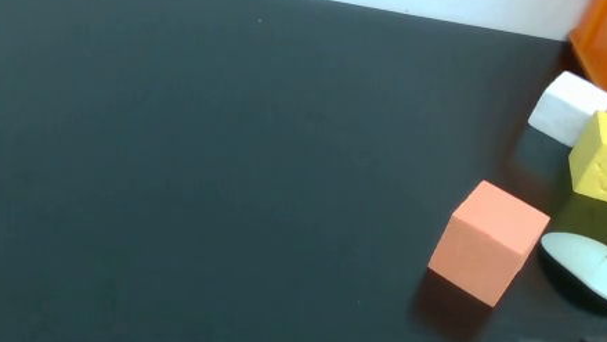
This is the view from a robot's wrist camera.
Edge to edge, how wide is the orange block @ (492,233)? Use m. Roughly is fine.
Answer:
roughly 0.04 m
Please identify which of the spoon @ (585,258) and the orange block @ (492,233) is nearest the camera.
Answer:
the orange block
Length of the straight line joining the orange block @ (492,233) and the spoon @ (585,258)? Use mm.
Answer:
roughly 90 mm
